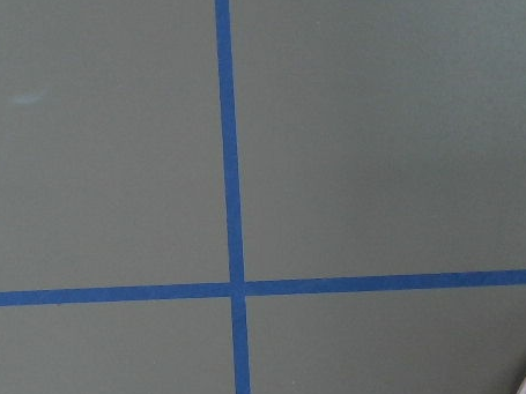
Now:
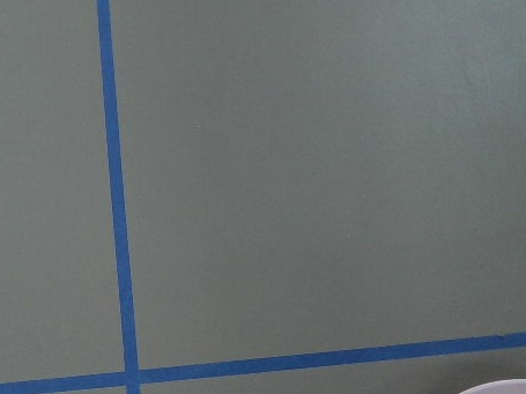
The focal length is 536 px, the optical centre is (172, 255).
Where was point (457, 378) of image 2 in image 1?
out of view
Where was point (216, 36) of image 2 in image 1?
out of view
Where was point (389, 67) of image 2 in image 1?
out of view
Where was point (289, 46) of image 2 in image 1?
out of view
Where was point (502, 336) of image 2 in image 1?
out of view
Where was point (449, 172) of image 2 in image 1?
out of view
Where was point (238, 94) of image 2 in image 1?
out of view
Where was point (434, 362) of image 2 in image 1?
out of view
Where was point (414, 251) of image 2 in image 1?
out of view
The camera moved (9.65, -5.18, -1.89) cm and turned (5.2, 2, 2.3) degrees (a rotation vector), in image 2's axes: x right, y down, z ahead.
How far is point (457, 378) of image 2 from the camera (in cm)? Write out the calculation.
In image 1: out of view, so can't triangulate
Depth by eye ≈ 38.3 cm
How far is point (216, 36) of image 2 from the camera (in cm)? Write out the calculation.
In image 1: out of view, so can't triangulate
Depth by eye ≈ 42.4 cm
